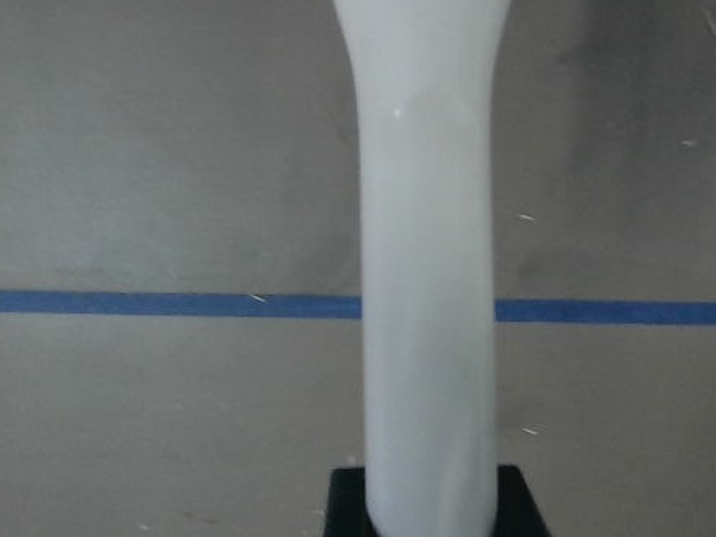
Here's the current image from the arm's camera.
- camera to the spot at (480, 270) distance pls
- 0.137m
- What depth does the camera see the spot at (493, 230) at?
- 0.268m
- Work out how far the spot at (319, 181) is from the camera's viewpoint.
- 0.263m
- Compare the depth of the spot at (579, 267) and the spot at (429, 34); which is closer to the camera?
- the spot at (429, 34)
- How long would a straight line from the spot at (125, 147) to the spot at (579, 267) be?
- 0.167m
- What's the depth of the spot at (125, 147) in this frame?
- 0.260m
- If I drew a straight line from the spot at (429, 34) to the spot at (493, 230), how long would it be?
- 0.147m
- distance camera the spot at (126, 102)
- 0.253m
